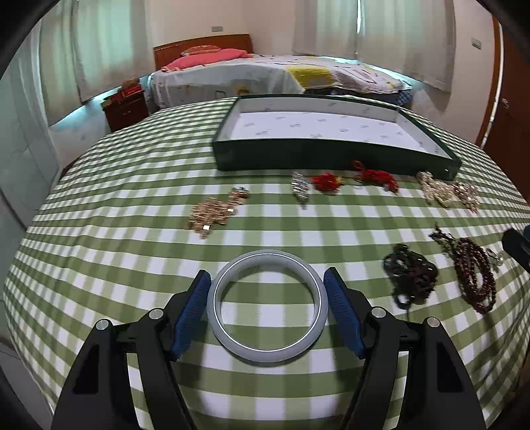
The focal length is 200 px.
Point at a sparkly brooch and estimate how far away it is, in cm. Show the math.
Pixel: (212, 211)
Edges: (189, 228), (247, 189)
Size in pixels = sqrt((247 - 189)^2 + (228 - 189)^2) = 70 px
True size ≈ 6.1 cm
Depth = focal length * true size / size in pixels = 200 * 6.1 / 70 = 17.4 cm
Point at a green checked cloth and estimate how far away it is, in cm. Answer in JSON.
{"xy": [109, 248], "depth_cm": 14.3}
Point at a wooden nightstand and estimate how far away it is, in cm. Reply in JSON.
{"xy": [124, 112], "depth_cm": 139.4}
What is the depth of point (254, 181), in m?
0.20
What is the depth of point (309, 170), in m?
0.21
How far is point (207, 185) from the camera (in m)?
0.19
